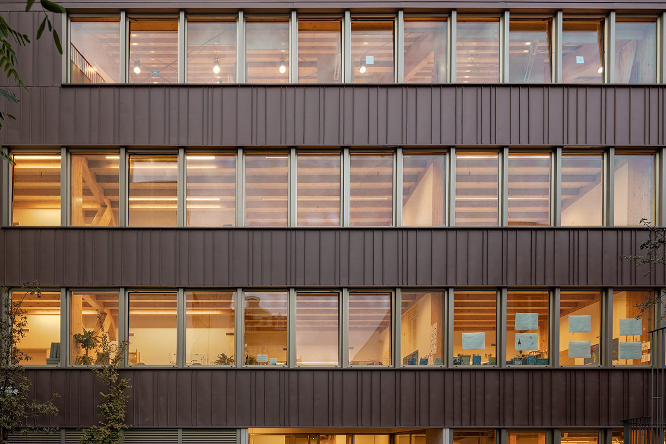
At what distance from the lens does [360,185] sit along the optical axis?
17884 millimetres

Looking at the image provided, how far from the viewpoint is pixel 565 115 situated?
17638 mm

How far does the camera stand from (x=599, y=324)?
677 inches

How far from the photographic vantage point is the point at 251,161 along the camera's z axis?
713 inches

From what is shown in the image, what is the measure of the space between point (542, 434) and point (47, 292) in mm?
11953

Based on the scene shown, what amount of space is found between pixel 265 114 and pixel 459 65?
4.78 metres

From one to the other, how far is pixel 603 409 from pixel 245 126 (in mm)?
10630

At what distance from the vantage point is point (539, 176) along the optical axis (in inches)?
697

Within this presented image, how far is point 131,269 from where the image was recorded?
17.7 m

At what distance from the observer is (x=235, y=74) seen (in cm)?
1825

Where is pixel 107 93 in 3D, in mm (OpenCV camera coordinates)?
(-5279, -3012, 18201)

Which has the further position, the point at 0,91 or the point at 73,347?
the point at 73,347

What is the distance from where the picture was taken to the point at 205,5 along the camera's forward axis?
18.3m

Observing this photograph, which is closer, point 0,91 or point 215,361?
point 0,91

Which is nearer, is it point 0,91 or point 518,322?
point 0,91

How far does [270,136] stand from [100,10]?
5027 mm

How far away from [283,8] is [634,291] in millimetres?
10692

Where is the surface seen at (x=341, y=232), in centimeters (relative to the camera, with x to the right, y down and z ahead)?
(21, 24, 1757)

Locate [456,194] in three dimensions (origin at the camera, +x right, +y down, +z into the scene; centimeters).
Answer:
(290, -64, 1762)

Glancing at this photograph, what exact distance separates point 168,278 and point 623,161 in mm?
11088

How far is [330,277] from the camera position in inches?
690
